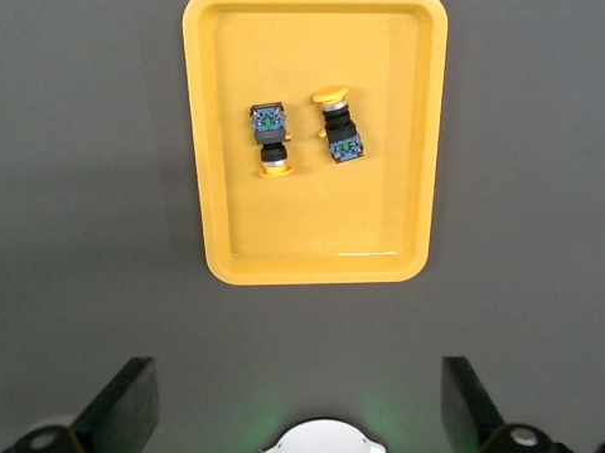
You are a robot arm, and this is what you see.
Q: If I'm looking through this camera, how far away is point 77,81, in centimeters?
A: About 53.0 cm.
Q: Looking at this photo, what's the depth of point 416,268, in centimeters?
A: About 59.4 cm.
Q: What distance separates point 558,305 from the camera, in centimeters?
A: About 64.7 cm.
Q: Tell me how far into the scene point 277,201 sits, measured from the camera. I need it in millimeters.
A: About 586 mm.
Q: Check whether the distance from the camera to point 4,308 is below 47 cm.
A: No.
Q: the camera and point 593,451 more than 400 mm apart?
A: Yes.
